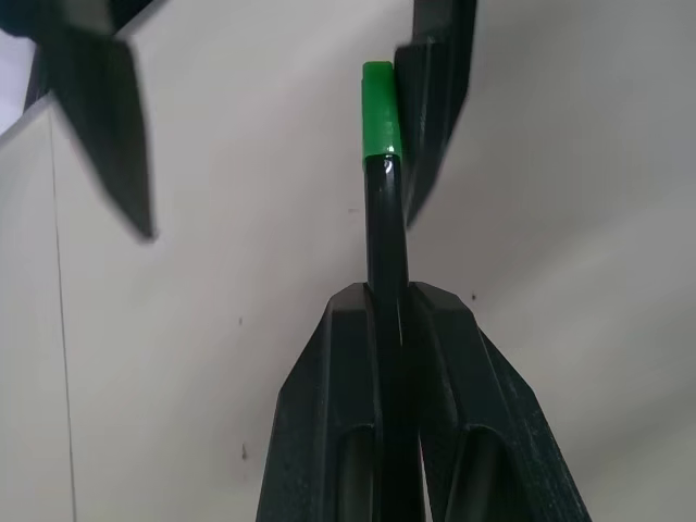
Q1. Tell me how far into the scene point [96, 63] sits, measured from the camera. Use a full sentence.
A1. Seen from the camera, point [96, 63] lies at a depth of 0.101 m.

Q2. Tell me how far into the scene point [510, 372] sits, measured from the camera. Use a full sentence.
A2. Seen from the camera, point [510, 372] lies at a depth of 0.067 m.

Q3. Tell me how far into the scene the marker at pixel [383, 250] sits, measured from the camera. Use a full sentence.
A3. Seen from the camera, the marker at pixel [383, 250] lies at a depth of 0.095 m.

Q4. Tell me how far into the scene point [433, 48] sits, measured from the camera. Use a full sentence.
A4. Seen from the camera, point [433, 48] lies at a depth of 0.097 m.

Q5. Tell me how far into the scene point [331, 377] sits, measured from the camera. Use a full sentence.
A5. Seen from the camera, point [331, 377] lies at a depth of 0.063 m.

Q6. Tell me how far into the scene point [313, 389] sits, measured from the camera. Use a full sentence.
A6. Seen from the camera, point [313, 389] lies at a depth of 0.066 m.

